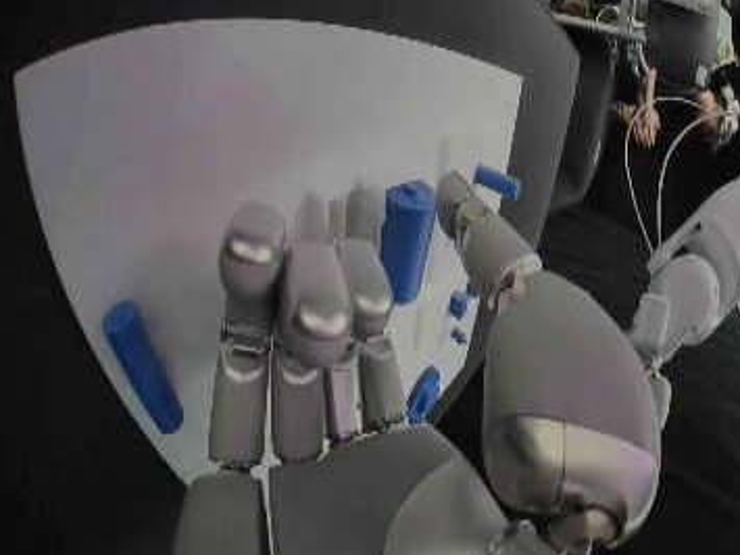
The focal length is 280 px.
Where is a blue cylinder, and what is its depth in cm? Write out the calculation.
Pixel: (407, 226)
Edges: (383, 239), (428, 245)
Apparent size = √((428 - 383)² + (245 - 239)²) = 45 px
Real size ≈ 2.6 cm
Distance from the camera = focal length · real size / apparent size = 280 · 2.6 / 45 = 16.2 cm
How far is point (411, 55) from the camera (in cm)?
15.0
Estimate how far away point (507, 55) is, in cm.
24.3
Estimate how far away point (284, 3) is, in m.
0.089
